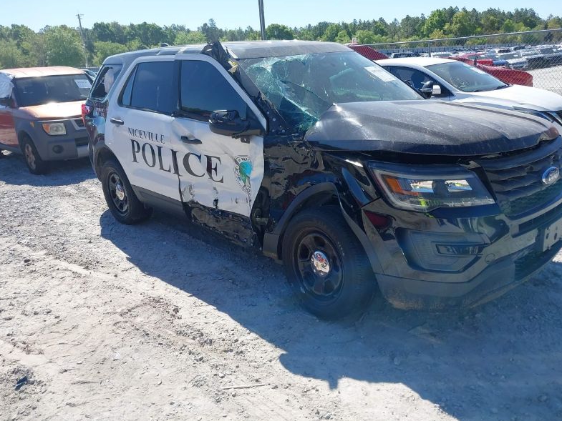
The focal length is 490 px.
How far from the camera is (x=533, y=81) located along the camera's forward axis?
1462 cm

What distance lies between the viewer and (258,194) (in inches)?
152

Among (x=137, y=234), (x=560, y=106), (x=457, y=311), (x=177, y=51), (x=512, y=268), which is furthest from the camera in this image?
(x=560, y=106)

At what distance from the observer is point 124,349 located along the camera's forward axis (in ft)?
11.5

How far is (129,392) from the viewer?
10.0 feet

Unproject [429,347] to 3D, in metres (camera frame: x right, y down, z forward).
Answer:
(0.98, 0.90, 3.23)

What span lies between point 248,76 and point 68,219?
3.83 metres

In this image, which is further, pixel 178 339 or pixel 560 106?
pixel 560 106

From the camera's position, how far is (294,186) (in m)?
3.54

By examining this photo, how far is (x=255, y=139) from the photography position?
377 cm

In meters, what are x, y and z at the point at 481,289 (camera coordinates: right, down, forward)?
(1.17, 0.46, 2.87)

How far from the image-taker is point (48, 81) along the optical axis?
393 inches

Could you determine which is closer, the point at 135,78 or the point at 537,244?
the point at 537,244

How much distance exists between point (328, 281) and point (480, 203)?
1.20 meters

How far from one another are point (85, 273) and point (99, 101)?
7.10 feet

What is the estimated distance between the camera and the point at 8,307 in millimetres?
4247

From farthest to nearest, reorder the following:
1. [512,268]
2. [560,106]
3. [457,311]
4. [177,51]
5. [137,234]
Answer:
[560,106] > [137,234] > [177,51] > [457,311] > [512,268]

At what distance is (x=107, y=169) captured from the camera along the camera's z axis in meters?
5.87

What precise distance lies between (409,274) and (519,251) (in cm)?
69

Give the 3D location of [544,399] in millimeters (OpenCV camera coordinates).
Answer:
(1443, 1035, 2689)

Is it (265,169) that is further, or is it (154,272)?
(154,272)

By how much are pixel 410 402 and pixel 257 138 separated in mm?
2113

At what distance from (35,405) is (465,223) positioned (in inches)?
110
